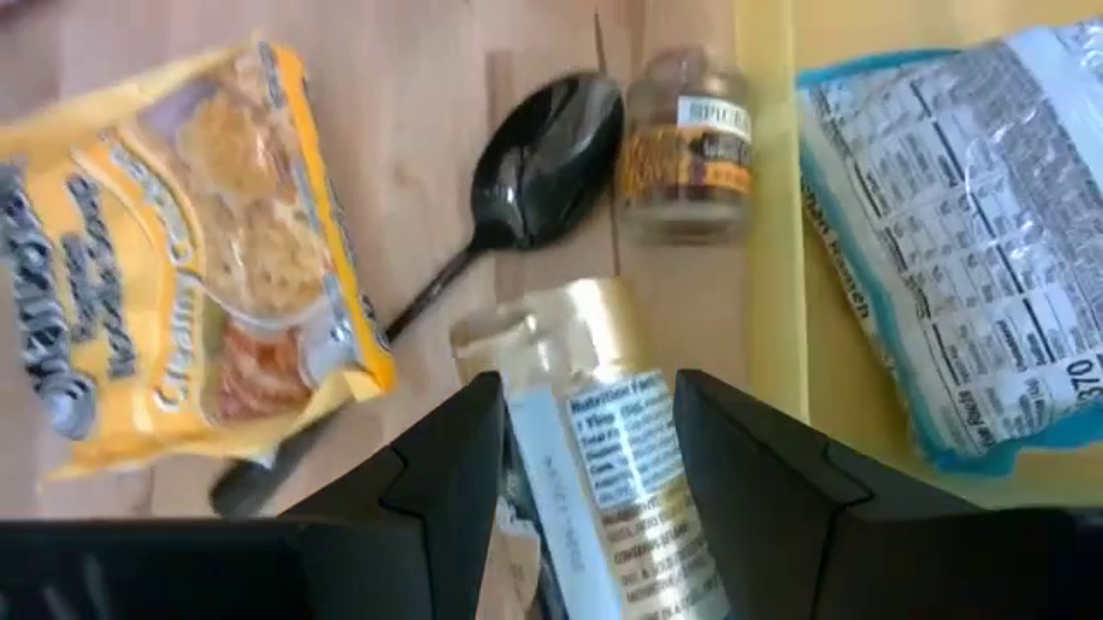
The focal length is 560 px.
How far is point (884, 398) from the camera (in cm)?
18.7
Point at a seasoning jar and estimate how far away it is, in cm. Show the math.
Position in the image: (683, 174)
Endpoints: (624, 146), (750, 146)
Size in the image = 750 - 624 = 126 px
Physical size ≈ 3.8 cm
Distance = focal length × physical size / size in the image = 560 × 3.8 / 126 = 16.9 cm
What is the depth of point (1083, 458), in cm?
16.1
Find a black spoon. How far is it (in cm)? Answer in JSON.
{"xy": [545, 166], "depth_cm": 18.8}
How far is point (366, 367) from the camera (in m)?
0.17
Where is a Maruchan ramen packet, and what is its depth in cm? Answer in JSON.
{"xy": [200, 338], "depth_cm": 17.1}
